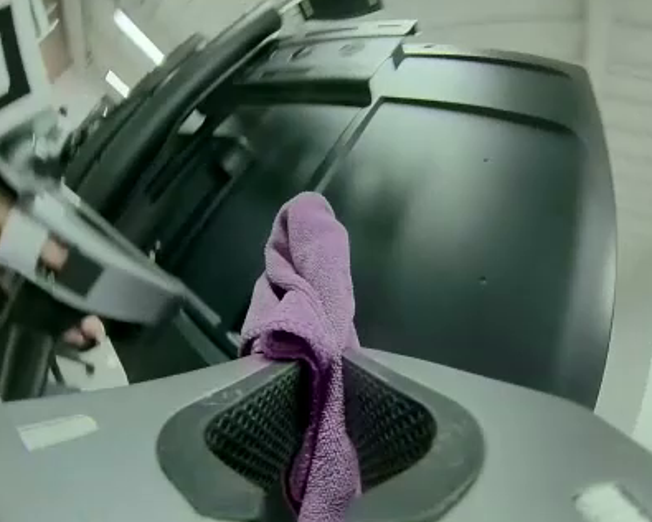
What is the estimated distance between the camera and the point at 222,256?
0.859 ft

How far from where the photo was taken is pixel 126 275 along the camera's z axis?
0.108m

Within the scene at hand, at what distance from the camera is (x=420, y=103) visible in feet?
0.835

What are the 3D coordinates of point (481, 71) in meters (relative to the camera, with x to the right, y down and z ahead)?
(0.214, -0.247, 0.244)

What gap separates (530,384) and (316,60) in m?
0.324

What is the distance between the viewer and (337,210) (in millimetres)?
233

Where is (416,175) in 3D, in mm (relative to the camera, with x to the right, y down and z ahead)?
(86, -78, 218)

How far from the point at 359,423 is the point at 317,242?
8.5cm

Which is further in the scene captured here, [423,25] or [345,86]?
[423,25]

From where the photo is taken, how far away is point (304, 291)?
0.110 m

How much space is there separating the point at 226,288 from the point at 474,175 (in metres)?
0.259

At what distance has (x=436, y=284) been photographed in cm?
17.7

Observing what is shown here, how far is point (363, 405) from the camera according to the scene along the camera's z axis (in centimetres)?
9.6

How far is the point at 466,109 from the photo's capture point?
22.6 centimetres

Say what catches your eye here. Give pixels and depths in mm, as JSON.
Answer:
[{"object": "screen", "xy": [491, 225], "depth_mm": 177}, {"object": "cloth", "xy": [306, 308], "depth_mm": 102}]

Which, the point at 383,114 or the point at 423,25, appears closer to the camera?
the point at 383,114

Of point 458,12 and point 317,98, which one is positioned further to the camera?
point 458,12

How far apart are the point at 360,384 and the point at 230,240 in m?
0.220
